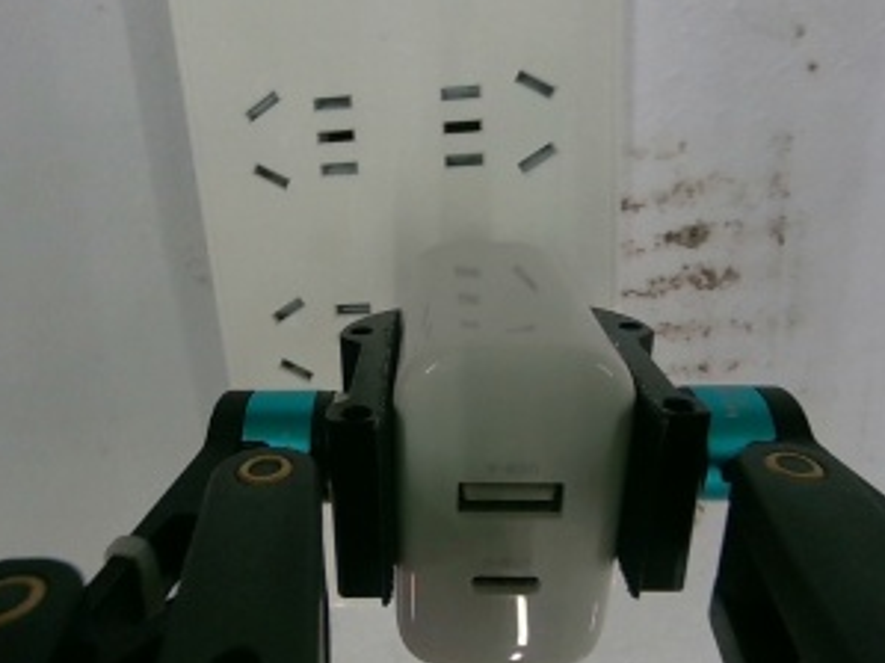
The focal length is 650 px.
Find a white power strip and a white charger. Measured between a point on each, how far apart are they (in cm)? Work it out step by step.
White power strip: pixel (404, 96), depth: about 12.5 cm
White charger: pixel (513, 398), depth: about 7.7 cm
Gap in the image plane: about 5.5 cm
Depth gap = 12.5 - 7.7 = 4.8 cm
Distance = sqrt(gap in the image plane^2 + depth gap^2) = sqrt(5.5^2 + 4.8^2) = 7.3 cm
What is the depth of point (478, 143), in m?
0.13
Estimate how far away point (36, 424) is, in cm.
18.7
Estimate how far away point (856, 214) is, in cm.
15.0
